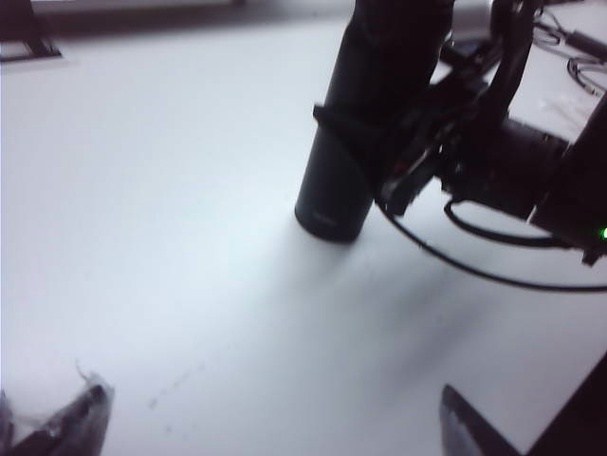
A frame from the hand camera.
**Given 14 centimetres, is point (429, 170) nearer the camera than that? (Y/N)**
N.

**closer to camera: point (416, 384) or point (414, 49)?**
Point (414, 49).

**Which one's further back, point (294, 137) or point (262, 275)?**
Point (294, 137).

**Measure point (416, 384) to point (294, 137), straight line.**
28.2 centimetres.

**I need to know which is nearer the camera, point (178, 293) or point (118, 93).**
Point (178, 293).

